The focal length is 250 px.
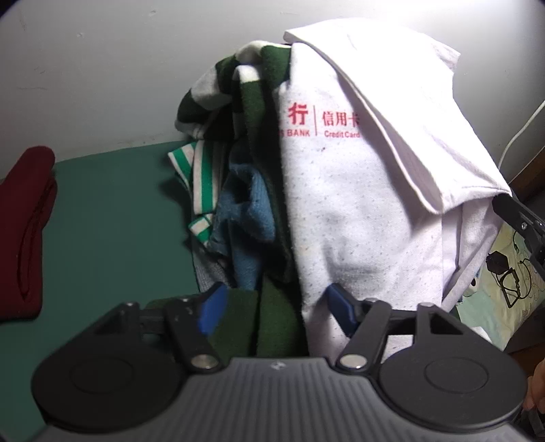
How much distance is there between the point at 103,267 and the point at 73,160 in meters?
0.19

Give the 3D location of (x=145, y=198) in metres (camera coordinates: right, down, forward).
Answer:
(-0.154, -0.033, 0.263)

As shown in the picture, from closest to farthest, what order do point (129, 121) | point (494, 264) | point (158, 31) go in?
point (158, 31) → point (129, 121) → point (494, 264)

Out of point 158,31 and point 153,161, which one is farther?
point 153,161

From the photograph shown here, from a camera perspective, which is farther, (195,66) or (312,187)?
(195,66)

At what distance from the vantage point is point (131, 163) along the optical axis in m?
0.28

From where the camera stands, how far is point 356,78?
127mm

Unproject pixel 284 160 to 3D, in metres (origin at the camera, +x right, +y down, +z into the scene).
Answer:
(0.002, -0.035, 0.132)

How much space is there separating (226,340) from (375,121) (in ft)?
0.61

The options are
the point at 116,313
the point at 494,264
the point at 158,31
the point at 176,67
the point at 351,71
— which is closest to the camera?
the point at 116,313

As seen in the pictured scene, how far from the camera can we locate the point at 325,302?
142 mm

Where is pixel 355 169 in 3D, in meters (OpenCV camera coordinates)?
(0.041, -0.032, 0.133)

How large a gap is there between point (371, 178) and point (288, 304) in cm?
10.0

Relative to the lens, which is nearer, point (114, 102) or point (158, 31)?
point (158, 31)

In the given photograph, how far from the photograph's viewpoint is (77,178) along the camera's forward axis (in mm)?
256

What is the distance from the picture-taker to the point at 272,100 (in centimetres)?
14.2

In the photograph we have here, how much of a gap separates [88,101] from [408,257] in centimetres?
36.7

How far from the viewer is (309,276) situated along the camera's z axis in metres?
0.14

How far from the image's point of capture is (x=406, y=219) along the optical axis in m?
0.14

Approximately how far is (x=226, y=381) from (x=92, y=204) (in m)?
0.29

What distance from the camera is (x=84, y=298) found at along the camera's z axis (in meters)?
0.19

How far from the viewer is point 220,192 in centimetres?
20.3

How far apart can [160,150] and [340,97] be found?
0.26 m
